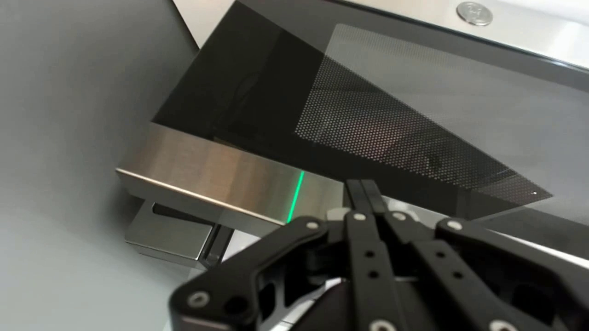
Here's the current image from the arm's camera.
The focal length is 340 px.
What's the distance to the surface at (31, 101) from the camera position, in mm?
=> The surface at (31, 101) sits 319 mm from the camera.
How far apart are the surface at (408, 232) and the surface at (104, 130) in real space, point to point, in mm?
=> The direct distance between the surface at (408, 232) and the surface at (104, 130) works out to 389 mm.
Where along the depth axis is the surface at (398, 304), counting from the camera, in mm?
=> The camera is separated from the surface at (398, 304) by 75 mm.
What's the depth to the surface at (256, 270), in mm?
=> The z-distance from the camera to the surface at (256, 270) is 96 mm.
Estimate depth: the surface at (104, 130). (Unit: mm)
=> The camera is separated from the surface at (104, 130) by 396 mm.
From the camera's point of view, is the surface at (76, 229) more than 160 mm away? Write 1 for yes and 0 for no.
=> 1
